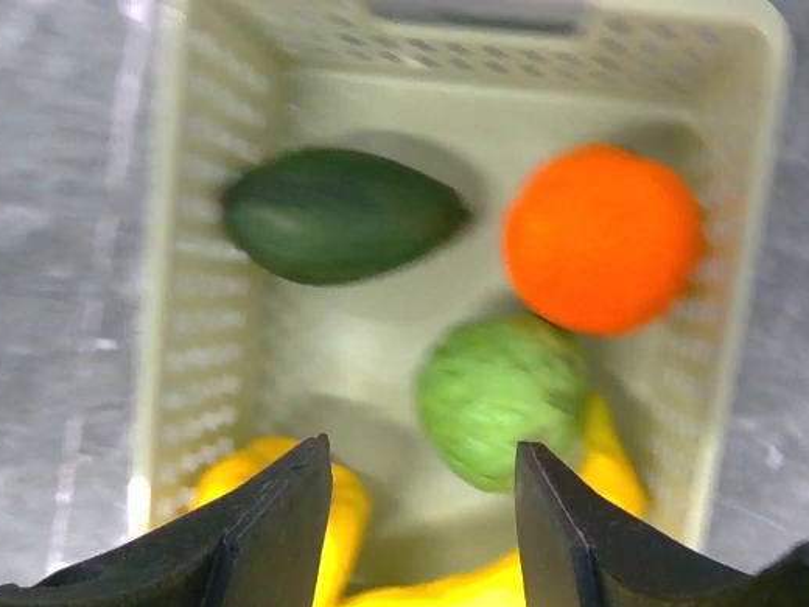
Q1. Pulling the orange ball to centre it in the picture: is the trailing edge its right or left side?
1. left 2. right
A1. 2

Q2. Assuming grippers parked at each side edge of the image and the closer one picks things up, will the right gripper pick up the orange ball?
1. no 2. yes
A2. 2

